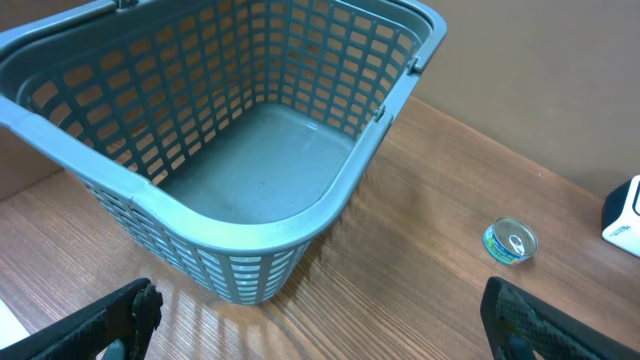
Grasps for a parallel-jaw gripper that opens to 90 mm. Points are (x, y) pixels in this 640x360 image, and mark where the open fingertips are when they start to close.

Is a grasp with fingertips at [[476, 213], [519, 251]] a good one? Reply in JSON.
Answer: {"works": false, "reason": "finger_hits_object"}

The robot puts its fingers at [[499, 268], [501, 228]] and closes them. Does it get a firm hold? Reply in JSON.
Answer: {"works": false, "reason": "finger_hits_object"}

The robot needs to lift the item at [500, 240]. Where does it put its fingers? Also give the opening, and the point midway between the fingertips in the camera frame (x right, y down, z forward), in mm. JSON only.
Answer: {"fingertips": [[485, 223], [528, 265]], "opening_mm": 90, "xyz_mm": [315, 107, 546]}

